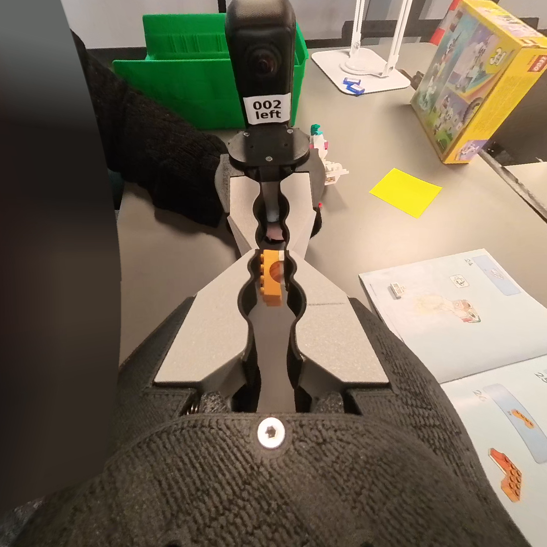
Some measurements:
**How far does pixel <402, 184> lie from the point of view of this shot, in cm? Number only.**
35.3

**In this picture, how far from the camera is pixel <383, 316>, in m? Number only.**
0.242

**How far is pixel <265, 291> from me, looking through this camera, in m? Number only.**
0.133

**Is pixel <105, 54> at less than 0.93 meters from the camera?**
No.

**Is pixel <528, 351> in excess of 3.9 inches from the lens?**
Yes.

